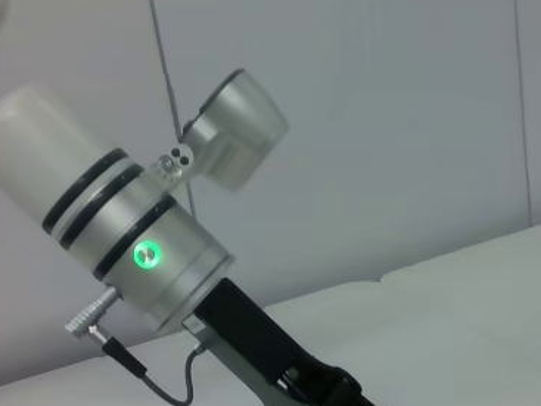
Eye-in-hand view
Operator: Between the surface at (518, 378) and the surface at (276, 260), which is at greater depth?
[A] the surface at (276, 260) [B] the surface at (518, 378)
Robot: [A] the surface at (276, 260)
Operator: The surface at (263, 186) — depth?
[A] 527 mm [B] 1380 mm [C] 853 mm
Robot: [C] 853 mm
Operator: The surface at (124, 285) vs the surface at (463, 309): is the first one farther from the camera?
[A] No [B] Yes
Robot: [A] No
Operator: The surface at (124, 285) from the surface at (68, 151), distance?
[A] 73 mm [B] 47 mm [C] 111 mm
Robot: [A] 73 mm
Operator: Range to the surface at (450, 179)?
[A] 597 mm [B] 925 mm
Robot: [B] 925 mm
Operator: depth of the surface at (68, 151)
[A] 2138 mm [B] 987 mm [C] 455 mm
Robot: [C] 455 mm
